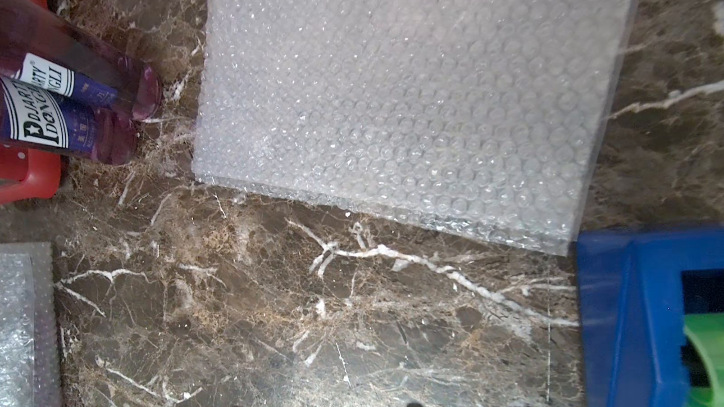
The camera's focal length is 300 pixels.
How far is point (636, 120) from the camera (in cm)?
17.7
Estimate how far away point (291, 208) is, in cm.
26.4
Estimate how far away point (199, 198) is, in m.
0.300
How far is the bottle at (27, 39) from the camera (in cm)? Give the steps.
Actual size ≈ 5.4 cm
Opposite edges: (7, 76), (45, 9)
Size in the image = √((45 − 7)² + (76 − 9)²) = 77 px
Distance = focal length × actual size ÷ size in the image = 300 × 5.4 ÷ 77 = 21.0 cm
